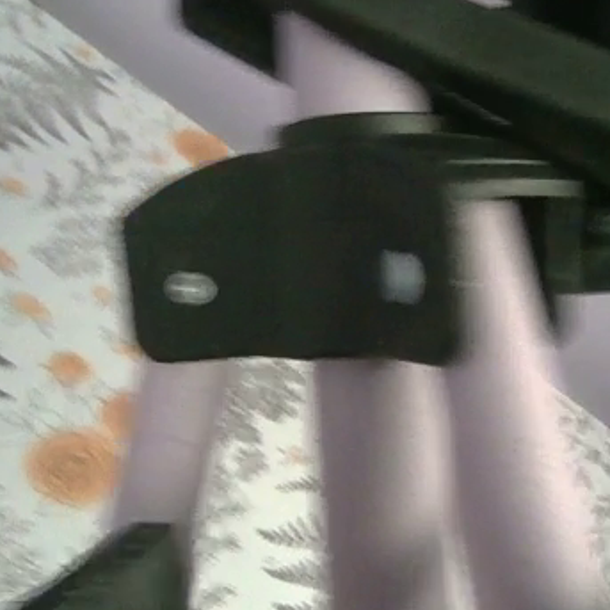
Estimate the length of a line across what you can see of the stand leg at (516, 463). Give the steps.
Real span ≈ 1.3 cm
Edge pixels: (455, 475), (569, 453)
Apparent span = √((569 − 455)² + (475 − 453)²) = 116 px
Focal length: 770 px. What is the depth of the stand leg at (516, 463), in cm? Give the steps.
Depth = focal length × real span / apparent span = 770 × 1.3 / 116 = 8.6 cm
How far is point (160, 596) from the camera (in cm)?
8.8
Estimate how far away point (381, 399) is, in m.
0.102
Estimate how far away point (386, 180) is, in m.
0.093
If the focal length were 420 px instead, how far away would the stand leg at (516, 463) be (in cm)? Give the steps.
Depth = focal length × real span / apparent span = 420 × 1.3 / 116 = 4.7 cm
